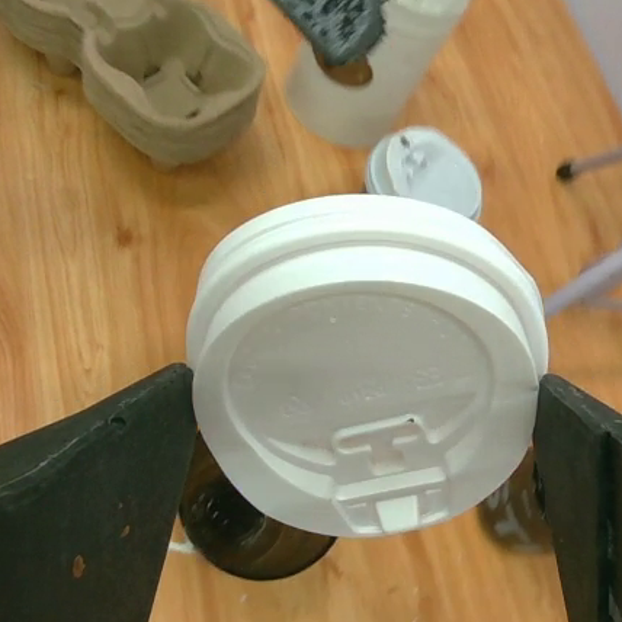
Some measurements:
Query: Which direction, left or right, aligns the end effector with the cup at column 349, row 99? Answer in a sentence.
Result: That's left.
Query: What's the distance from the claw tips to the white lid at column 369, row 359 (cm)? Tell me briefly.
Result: Approximately 2.1 centimeters.
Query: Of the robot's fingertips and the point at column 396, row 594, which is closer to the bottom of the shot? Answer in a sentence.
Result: The point at column 396, row 594 is closer to the bottom edge than the robot's fingertips.
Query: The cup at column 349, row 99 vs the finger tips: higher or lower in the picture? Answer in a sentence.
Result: The cup at column 349, row 99 is higher in the picture.
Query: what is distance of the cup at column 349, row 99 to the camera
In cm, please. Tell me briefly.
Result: 50.7 centimeters or so.
